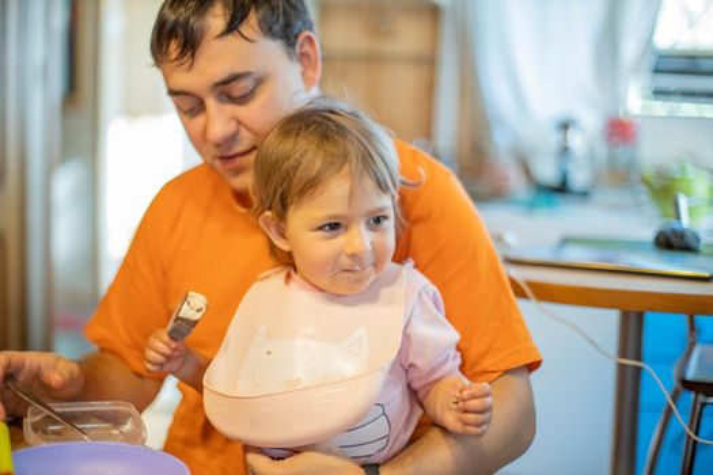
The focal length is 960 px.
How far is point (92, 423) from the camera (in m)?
1.272
